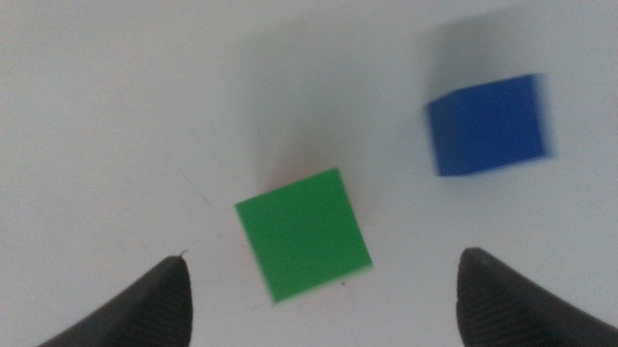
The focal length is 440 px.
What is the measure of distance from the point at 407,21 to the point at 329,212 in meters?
0.163

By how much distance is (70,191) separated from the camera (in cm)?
29.4

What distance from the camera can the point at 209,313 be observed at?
11.71 inches

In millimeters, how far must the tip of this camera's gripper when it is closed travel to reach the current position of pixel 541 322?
54

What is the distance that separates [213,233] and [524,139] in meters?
0.203

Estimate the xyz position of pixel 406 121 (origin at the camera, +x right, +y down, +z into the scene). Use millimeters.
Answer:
(63, -37, 299)

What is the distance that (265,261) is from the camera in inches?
8.00

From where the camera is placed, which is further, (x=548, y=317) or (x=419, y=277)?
(x=419, y=277)

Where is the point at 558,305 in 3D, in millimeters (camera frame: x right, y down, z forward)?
(48, 25, 86)

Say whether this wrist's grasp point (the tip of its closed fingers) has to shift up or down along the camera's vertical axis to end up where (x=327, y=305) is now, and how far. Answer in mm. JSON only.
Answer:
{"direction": "down", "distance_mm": 60}

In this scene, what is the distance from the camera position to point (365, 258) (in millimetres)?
204

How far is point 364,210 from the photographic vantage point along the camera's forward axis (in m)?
0.299

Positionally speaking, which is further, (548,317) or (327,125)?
(327,125)

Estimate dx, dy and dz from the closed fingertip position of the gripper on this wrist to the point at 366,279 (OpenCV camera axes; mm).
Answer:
(32, 42, 181)

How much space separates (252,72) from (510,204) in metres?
0.198

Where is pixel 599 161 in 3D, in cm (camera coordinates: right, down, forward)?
(19.5, -1.0, 30.1)

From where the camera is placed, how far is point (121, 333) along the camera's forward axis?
8.0 cm

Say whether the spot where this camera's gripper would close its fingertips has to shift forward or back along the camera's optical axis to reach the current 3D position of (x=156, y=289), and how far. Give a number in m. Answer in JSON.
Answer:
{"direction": "back", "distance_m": 0.023}

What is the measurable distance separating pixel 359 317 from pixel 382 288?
25 millimetres

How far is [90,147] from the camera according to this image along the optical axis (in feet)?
0.963

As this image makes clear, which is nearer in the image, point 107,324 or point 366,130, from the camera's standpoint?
point 107,324

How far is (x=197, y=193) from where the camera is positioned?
0.971 feet

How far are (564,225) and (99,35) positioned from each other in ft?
1.111

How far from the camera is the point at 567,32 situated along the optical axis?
29.8cm

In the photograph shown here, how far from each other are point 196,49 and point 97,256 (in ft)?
0.507
